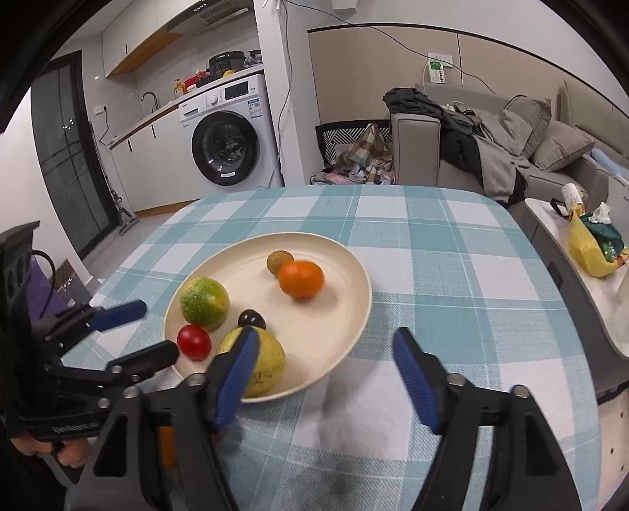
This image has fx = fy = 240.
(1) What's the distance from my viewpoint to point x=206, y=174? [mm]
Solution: 1307 millimeters
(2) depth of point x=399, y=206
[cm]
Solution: 35.6 centimeters
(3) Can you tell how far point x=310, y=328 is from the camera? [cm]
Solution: 20.1 centimeters
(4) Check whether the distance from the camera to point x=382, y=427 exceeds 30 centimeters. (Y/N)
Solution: N
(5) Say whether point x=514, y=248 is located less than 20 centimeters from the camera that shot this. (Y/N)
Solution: N
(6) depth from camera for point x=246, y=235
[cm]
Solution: 34.5 centimeters
